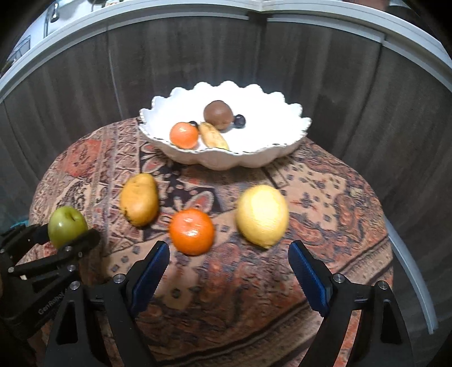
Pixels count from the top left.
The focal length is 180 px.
In image terms, the vertical direction the white scalloped bowl at (275, 129) must move to reach the large lemon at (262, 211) is down.
In image terms, the vertical direction the large lemon must move to reach the brown fruit at (219, 113) is up.
Sliding the large lemon over to the small banana-like fruit at (211, 135) would move it in the image in this vertical direction: up.
Against the brown fruit at (219, 113), in depth from the camera, the large lemon is closer.
the large lemon is the destination; in depth from the camera, the small banana-like fruit at (211, 135) goes closer
